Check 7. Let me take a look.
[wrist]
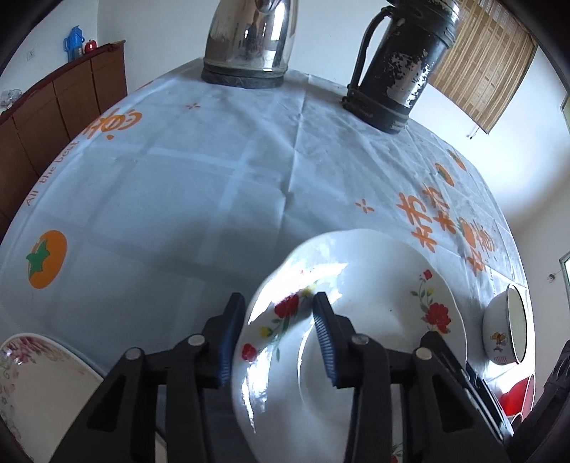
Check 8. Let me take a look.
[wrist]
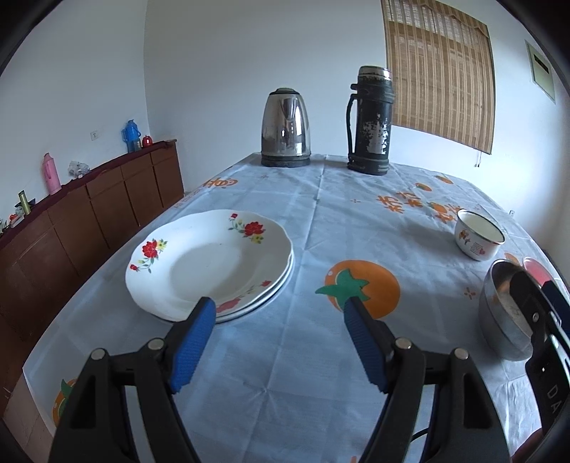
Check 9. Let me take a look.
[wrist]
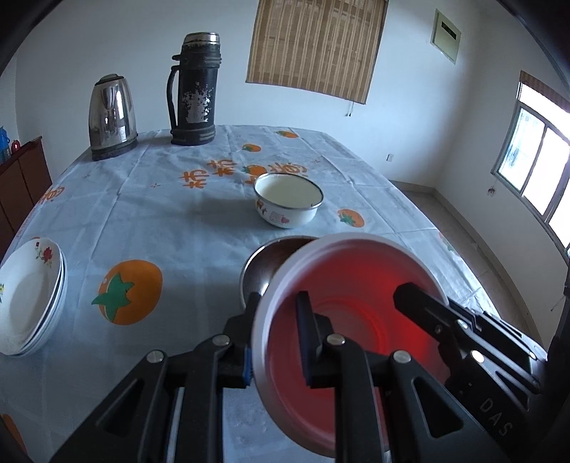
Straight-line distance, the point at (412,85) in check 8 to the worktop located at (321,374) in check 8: 2116 millimeters.
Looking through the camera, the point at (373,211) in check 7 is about 200 millimeters away.
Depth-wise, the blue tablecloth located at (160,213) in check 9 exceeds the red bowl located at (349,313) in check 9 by 163 millimeters.
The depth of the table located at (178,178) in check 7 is 166 millimeters.
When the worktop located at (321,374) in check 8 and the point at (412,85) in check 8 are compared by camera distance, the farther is the point at (412,85) in check 8.
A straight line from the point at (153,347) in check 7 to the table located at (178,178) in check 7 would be 133 millimeters long.
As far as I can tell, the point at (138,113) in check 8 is 1842 millimeters from the camera.
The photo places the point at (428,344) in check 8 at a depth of 155 millimeters.
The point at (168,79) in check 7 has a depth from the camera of 275 millimeters.
